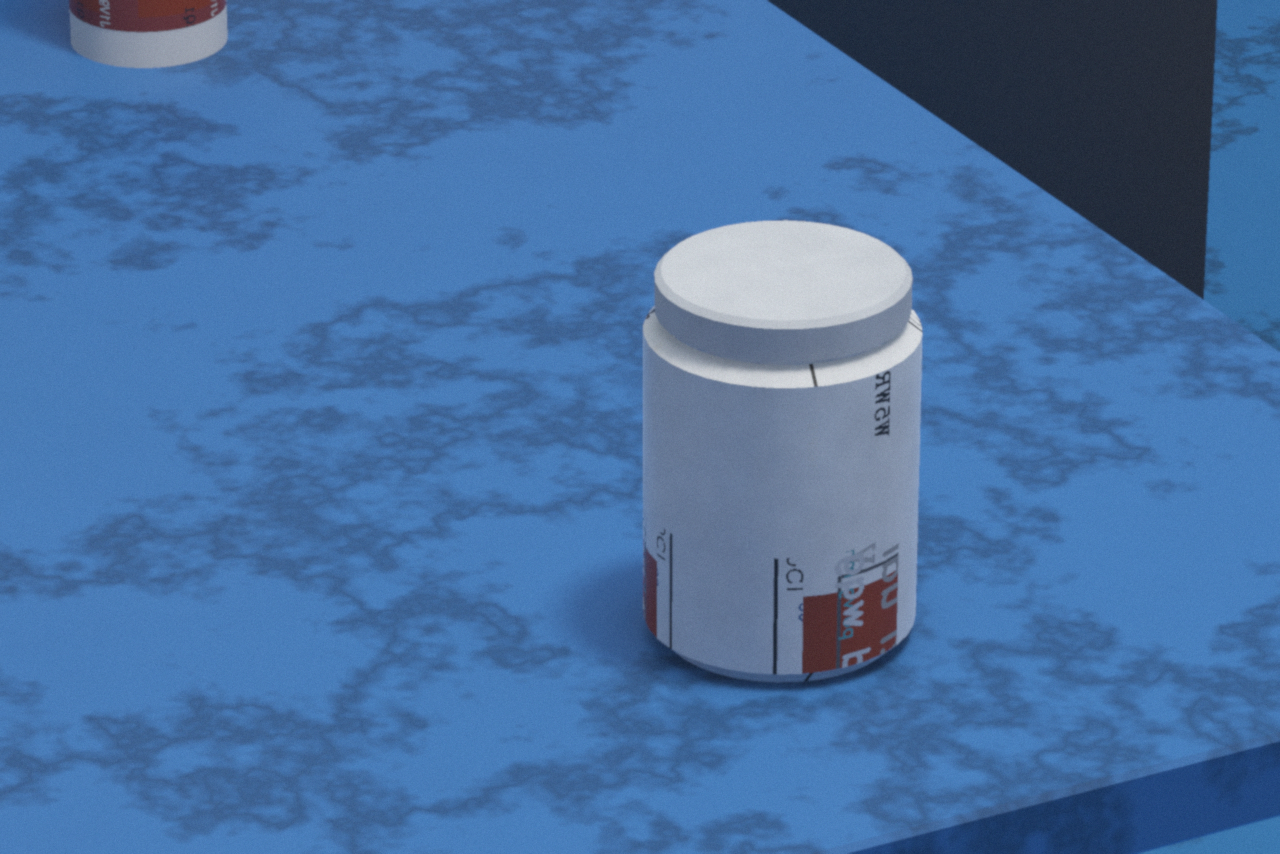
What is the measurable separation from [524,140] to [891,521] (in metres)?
0.446

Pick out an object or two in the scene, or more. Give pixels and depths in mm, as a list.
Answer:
- jar (781, 451): 1748 mm

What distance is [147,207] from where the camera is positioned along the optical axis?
2.125 metres

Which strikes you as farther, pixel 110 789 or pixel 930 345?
pixel 930 345

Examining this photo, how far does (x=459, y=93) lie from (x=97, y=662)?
0.481 meters

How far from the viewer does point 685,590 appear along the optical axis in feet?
5.848

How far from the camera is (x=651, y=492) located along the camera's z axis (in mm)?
1786

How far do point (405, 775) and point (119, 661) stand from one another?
118 mm

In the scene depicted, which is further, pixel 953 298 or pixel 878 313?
pixel 953 298

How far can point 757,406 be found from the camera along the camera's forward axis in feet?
5.717

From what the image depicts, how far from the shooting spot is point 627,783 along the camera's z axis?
173.1 centimetres

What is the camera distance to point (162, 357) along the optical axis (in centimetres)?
200.6

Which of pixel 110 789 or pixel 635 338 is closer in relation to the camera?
pixel 110 789

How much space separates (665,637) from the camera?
179.8 cm

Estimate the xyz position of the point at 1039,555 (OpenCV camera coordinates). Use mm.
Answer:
(130, 42, 1868)

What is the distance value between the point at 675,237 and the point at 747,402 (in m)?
0.363

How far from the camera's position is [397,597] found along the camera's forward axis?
6.041 feet

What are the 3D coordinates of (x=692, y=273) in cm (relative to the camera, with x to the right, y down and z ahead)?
(1.6, -4.7, 176.7)
